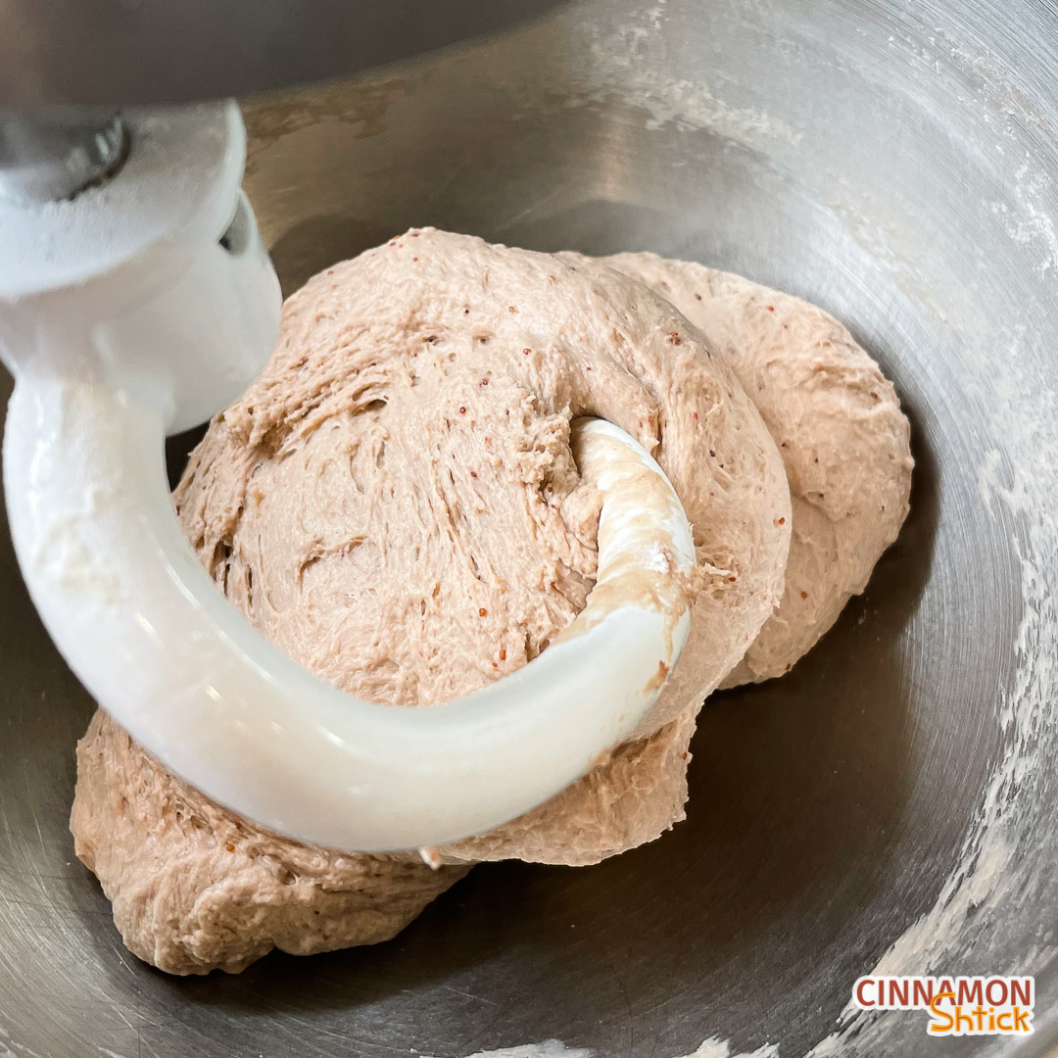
- What is the depth value of the ball of dough at <444, 553>? Report lengths in mm. Tell me briefly.
- 291 mm, roughly.
- What is the depth value of point <885, 107>? Report lengths in mm. Tell me briefly.
- 333 mm, roughly.
- What is the depth value of point <359, 8>? Report lengths in mm. Tell me briefly.
- 159 mm, roughly.
- What is the depth value of point <312, 626>? Report lengths in mm. Tell me briefly.
- 297 mm, roughly.
- What is the depth value of point <727, 223>? Report lengths in mm. Tell me briefly.
- 372 mm, roughly.
